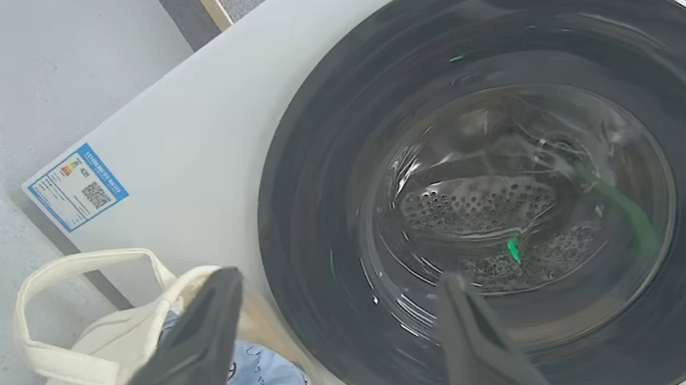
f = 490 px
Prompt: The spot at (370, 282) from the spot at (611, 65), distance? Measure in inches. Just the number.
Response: 12.2

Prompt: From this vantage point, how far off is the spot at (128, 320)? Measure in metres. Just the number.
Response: 0.464

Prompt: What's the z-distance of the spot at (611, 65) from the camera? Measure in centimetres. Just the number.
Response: 41.2

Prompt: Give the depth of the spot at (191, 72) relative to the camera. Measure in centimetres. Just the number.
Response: 46.8

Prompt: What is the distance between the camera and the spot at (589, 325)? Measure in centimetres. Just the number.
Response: 53.1

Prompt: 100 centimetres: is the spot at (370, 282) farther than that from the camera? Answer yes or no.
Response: No.

